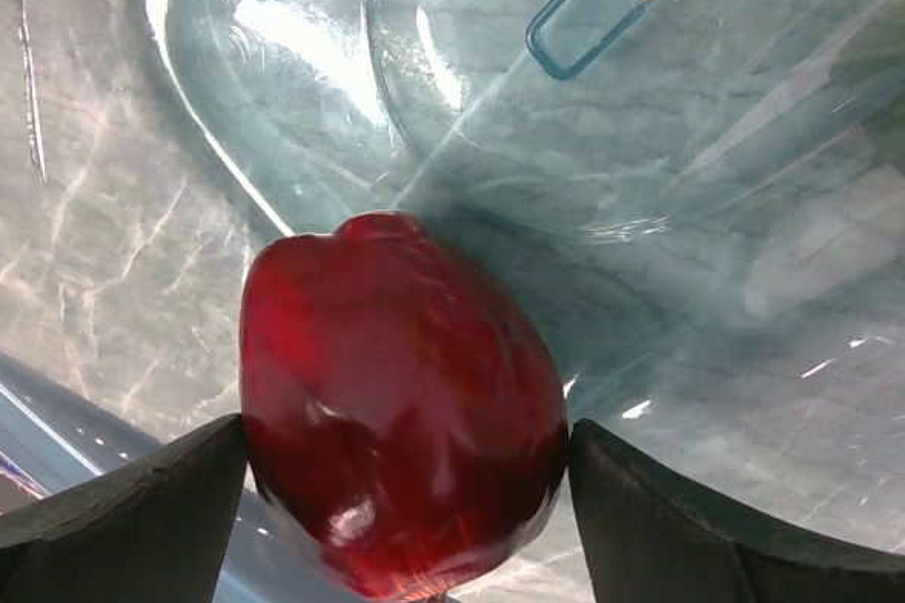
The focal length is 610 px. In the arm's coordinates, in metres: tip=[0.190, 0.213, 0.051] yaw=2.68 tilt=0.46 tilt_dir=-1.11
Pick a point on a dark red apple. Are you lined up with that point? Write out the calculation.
Dark red apple: at (404, 416)
Where the gripper would land: (403, 430)
Gap right in the picture ≈ 0.011 m
Gap up in the picture ≈ 0.027 m
Picture right, in the arm's axes = (cos(yaw), sin(yaw)) = (cos(2.68), sin(2.68)) = (-0.895, 0.445)
Picture up, in the arm's axes = (-sin(yaw), cos(yaw)) = (-0.445, -0.895)
Move = gap right × picture right + gap up × picture up = 0.011 × (-0.895, 0.445) + 0.027 × (-0.445, -0.895) = (-0.022, -0.019) m
Goal = tip + move = (0.190, 0.213) + (-0.022, -0.019) = (0.168, 0.194) m
Distance to move = √((-0.022)² + (-0.019)²) = 0.029 m
Lined up (within 0.02 m)? 0.029 ≥ 0.02, so no
